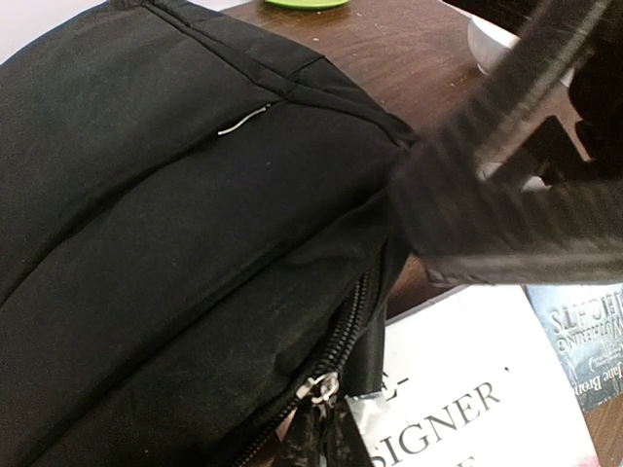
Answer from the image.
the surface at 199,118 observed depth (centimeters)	16.6
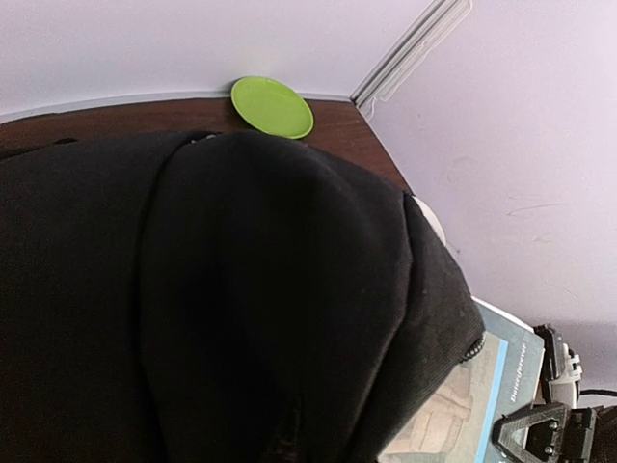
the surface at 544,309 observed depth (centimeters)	54.3
